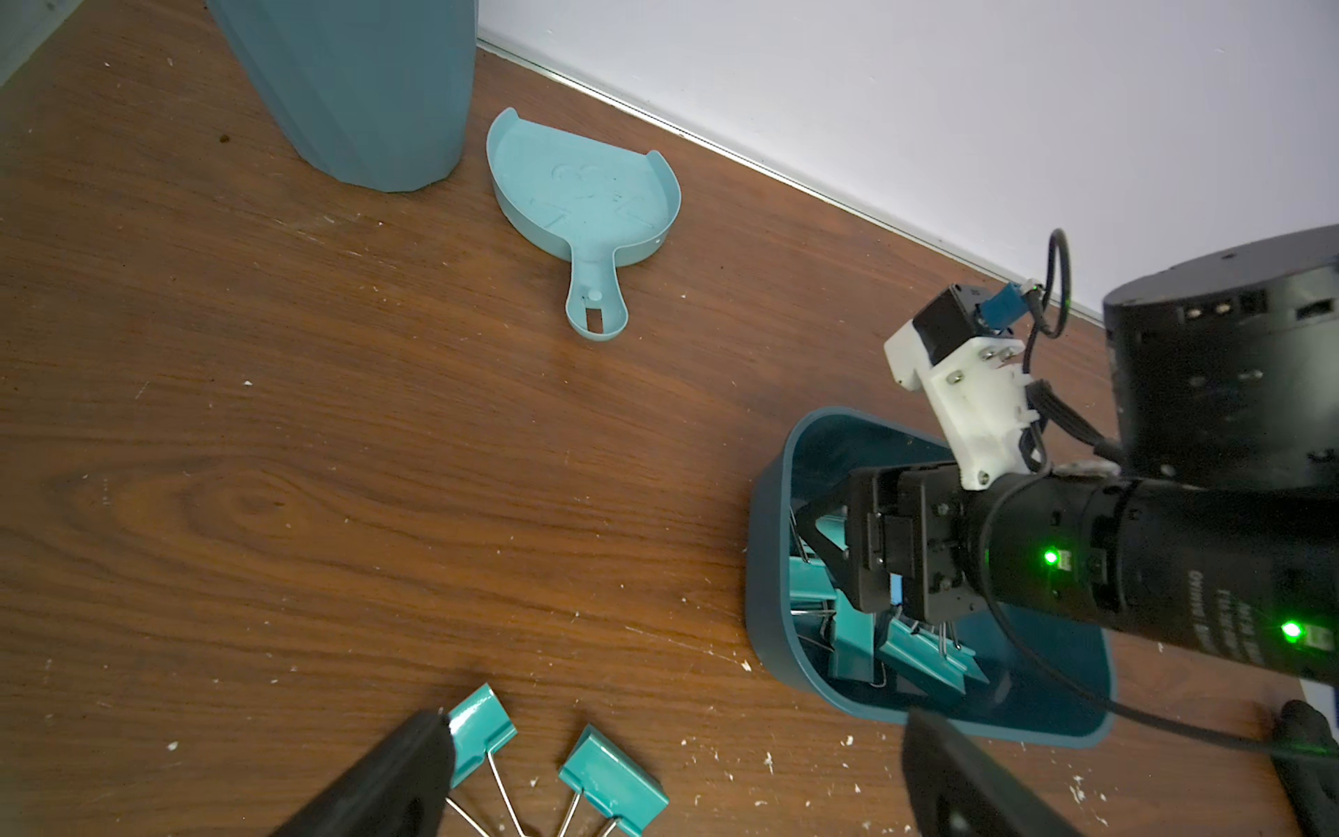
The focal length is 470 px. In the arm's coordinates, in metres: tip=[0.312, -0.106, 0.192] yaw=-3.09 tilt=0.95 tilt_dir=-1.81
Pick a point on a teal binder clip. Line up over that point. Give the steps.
Teal binder clip: at (602, 774)
Where the gripper would land: (546, 690)
Offset right in the picture ≈ 0.029 m
Offset up in the picture ≈ -0.036 m
Picture right, in the arm's axes = (cos(yaw), sin(yaw)) = (cos(-3.09), sin(-3.09)) = (-0.999, -0.052)
Picture up, in the arm's axes = (-sin(yaw), cos(yaw)) = (0.052, -0.999)
Move = offset right × picture right + offset up × picture up = 0.029 × (-0.999, -0.052) + (-0.036) × (0.052, -0.999) = (-0.031, 0.034) m
Target = tip + move = (0.312, -0.106) + (-0.031, 0.034) = (0.281, -0.072) m
Distance to move = √((-0.031)² + 0.034²) = 0.046 m
Lined up to begin with (within 0.02 m)? 0.046 ≥ 0.02, so no
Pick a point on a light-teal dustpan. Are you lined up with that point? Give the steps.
Light-teal dustpan: at (588, 199)
Where the gripper would land: (546, 690)
Offset right in the picture ≈ -0.004 m
Offset up in the picture ≈ 0.320 m
Picture right, in the arm's axes = (cos(yaw), sin(yaw)) = (cos(-3.09), sin(-3.09)) = (-0.999, -0.052)
Picture up, in the arm's axes = (-sin(yaw), cos(yaw)) = (0.052, -0.999)
Move = offset right × picture right + offset up × picture up = -0.004 × (-0.999, -0.052) + 0.320 × (0.052, -0.999) = (0.021, -0.319) m
Target = tip + move = (0.312, -0.106) + (0.021, -0.319) = (0.333, -0.425) m
Distance to move = √(0.021² + (-0.319)²) = 0.320 m
Lined up (within 0.02 m)? 0.320 ≥ 0.02, so no
